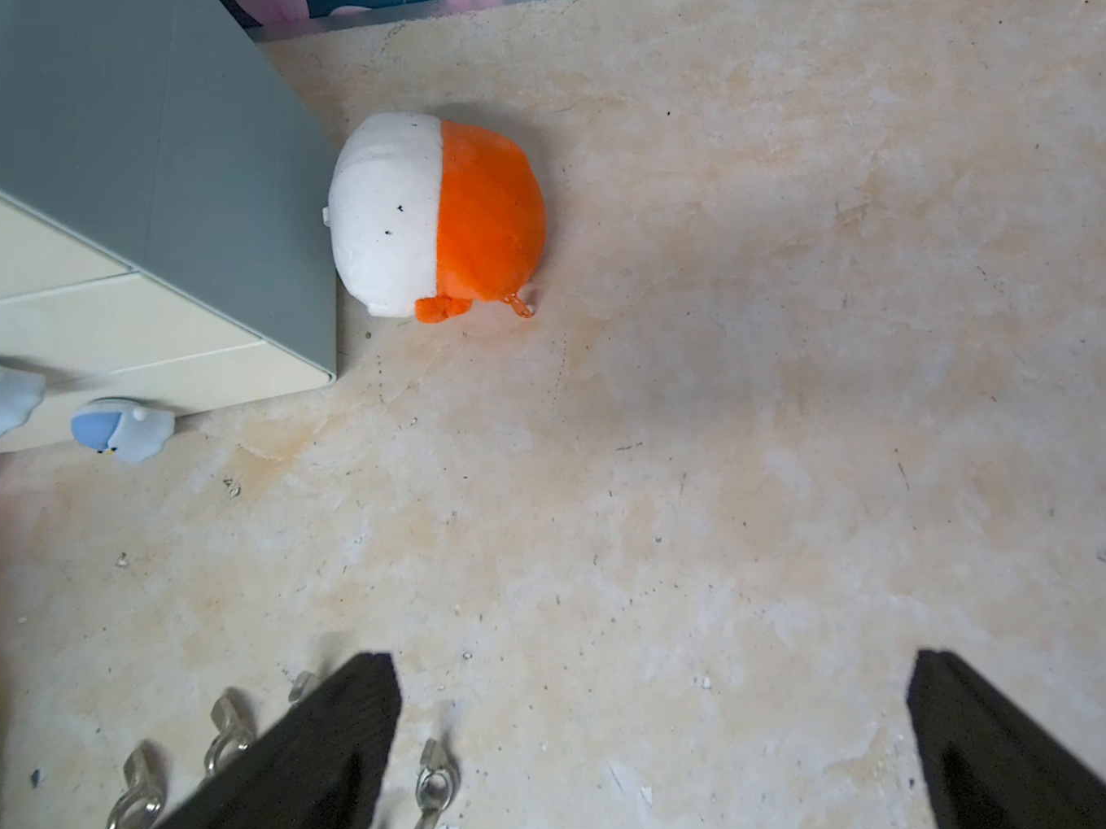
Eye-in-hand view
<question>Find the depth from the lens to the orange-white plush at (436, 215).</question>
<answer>23 centimeters</answer>
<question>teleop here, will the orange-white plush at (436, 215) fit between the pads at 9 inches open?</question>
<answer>yes</answer>
